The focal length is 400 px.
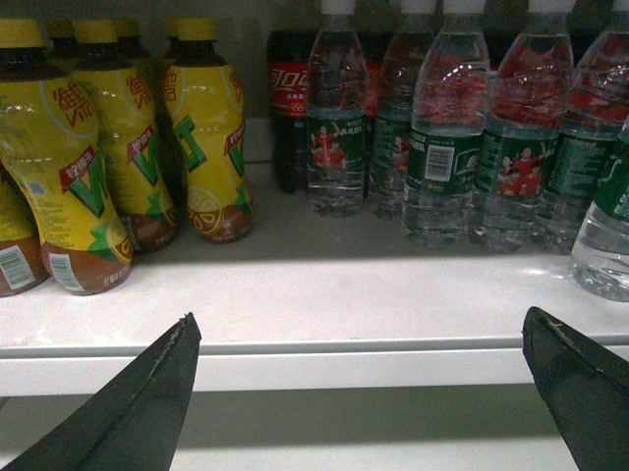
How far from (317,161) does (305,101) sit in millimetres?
73

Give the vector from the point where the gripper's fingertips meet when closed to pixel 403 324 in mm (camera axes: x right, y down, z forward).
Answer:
(52, 37, 207)

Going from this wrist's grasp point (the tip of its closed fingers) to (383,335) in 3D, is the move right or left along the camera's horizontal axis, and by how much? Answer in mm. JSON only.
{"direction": "right", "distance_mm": 35}

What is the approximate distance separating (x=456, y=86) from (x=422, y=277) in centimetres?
16.6

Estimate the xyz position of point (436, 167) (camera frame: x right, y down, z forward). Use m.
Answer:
(0.100, -0.073, 0.354)

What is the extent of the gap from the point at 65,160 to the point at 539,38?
363 millimetres

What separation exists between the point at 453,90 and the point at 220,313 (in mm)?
264

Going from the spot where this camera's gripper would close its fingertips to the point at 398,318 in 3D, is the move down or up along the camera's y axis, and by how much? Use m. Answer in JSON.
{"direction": "down", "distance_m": 0.034}

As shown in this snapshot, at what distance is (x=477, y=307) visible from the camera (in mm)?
323

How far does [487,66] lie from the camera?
1.070 ft

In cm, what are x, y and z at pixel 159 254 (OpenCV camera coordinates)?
(-16.3, 0.7, 38.8)

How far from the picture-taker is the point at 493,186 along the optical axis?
36.1 centimetres

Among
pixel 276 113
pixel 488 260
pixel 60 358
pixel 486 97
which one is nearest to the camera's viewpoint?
pixel 60 358

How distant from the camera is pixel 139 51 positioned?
359 mm

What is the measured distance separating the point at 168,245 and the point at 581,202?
39.8 centimetres

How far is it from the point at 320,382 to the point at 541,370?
0.716 ft

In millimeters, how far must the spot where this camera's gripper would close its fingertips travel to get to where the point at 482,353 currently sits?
224

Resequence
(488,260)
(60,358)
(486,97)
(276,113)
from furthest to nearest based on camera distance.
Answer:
(276,113), (488,260), (486,97), (60,358)

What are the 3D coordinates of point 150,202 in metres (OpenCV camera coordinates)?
(-0.163, -0.042, 0.367)

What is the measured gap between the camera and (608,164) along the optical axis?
312mm

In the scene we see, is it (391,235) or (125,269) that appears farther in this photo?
(391,235)

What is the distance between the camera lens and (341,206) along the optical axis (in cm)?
45.4

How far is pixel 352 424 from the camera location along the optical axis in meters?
0.488

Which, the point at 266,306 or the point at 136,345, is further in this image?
the point at 266,306

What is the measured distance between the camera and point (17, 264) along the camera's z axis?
31.8 cm

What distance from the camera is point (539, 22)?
0.301 meters
